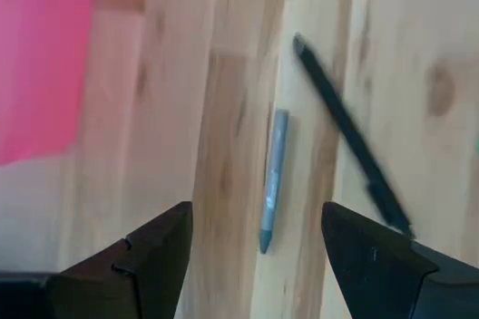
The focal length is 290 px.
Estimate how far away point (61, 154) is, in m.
0.183
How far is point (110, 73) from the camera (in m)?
0.185
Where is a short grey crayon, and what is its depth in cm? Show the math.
Position in the image: (274, 178)
Edge pixels: (264, 253), (283, 109)
Span in the image = √((283 - 264)² + (253 - 109)²) = 145 px
Real span ≈ 9.1 cm
Distance from the camera = focal length · real span / span in the image = 290 · 9.1 / 145 = 18.2 cm
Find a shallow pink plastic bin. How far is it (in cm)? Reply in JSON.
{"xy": [12, 77], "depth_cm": 18.3}
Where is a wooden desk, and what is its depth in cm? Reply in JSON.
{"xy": [171, 136], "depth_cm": 18.5}
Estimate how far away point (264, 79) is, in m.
0.188
